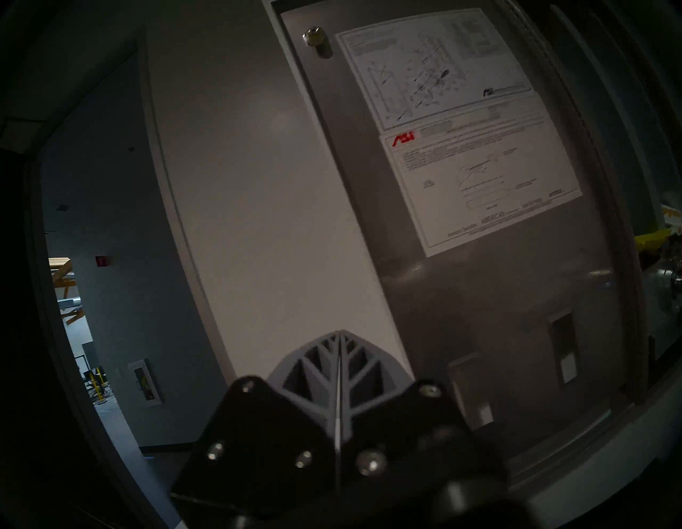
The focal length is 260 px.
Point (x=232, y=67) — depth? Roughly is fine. It's roughly 0.63 m from the lens.
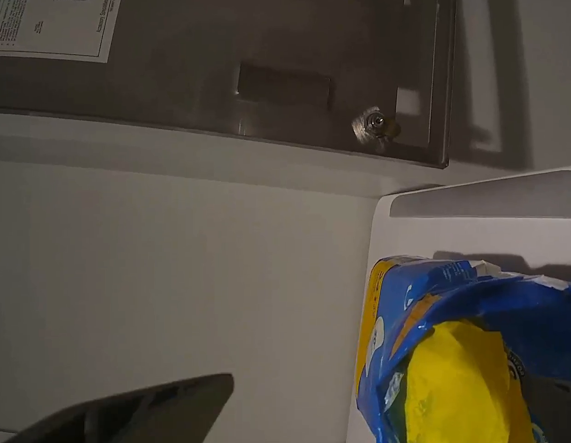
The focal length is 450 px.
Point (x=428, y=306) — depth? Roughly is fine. It's roughly 0.19 m from the lens.
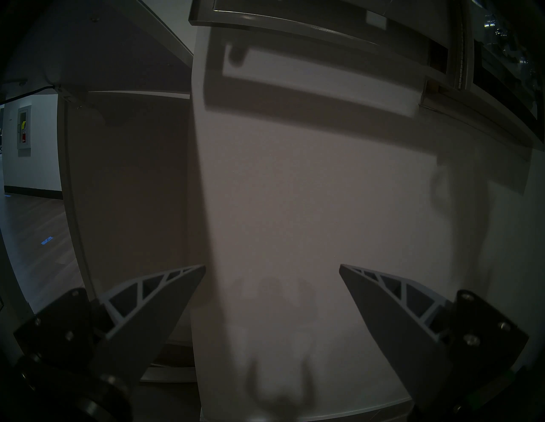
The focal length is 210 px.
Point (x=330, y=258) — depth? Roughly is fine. It's roughly 0.28 m from the lens.
